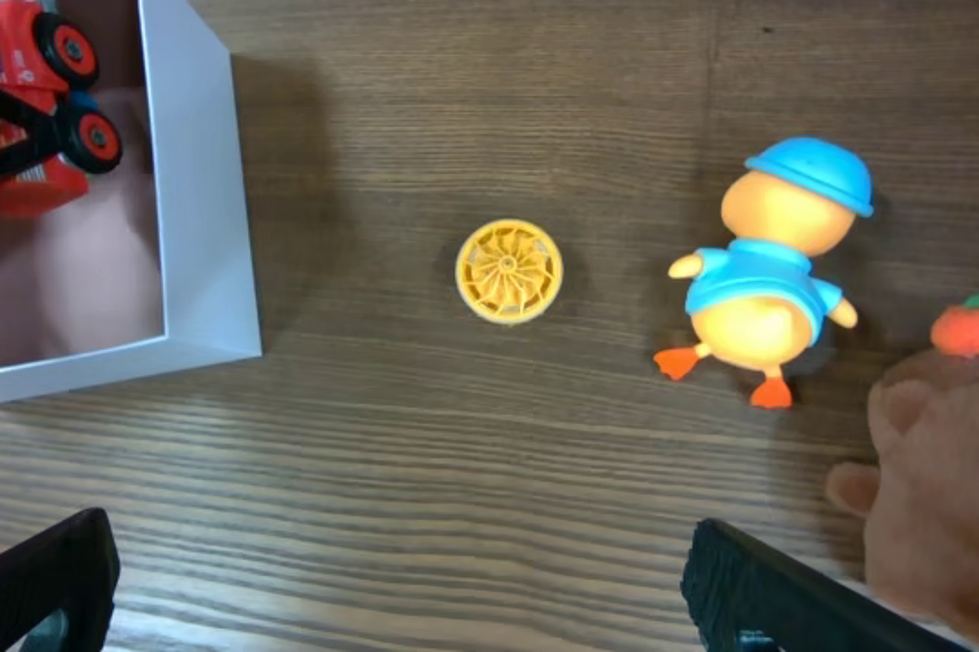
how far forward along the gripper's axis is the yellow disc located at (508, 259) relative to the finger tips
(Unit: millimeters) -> Looks like 202 mm.
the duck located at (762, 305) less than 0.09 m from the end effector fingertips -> No
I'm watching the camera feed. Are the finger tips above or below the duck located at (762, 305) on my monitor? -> In the camera image, the finger tips are below the duck located at (762, 305).
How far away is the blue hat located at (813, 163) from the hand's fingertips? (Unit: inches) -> 9.7 in in a straight line.
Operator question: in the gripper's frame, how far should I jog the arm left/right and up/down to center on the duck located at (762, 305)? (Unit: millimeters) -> The sideways and vertical offset from the gripper's axis to the duck located at (762, 305) is 144 mm to the right and 22 mm down.
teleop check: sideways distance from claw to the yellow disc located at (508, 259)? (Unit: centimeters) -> Should be 4.6 cm to the right.
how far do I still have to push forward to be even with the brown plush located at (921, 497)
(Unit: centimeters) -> 10.7 cm or so.
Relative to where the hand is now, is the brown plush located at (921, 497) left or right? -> Right for the brown plush located at (921, 497).
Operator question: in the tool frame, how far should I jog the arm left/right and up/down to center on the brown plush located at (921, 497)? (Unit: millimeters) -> It's 197 mm to the right and 83 mm down in the gripper's frame.
